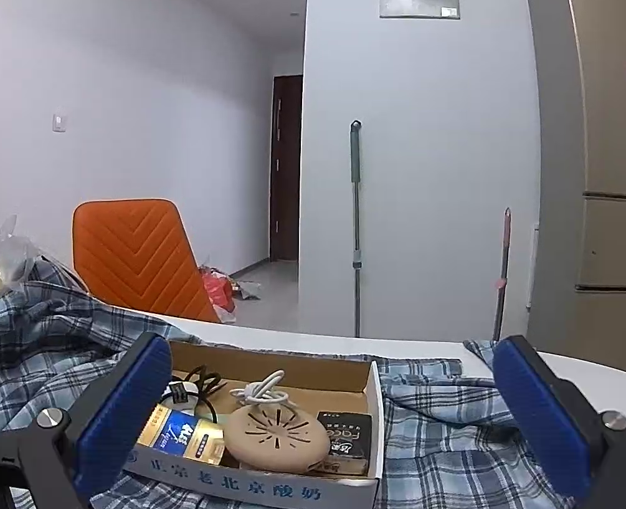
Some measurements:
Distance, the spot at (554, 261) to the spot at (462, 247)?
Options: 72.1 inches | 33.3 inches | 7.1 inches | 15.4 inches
15.4 inches
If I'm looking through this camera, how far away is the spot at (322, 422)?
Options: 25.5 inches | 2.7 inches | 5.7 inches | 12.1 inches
12.1 inches
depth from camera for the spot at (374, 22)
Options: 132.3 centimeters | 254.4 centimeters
132.3 centimeters
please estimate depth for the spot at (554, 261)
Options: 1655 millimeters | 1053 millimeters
1053 millimeters
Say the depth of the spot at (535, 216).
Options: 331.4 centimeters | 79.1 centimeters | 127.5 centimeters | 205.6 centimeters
127.5 centimeters
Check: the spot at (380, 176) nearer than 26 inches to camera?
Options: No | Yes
No
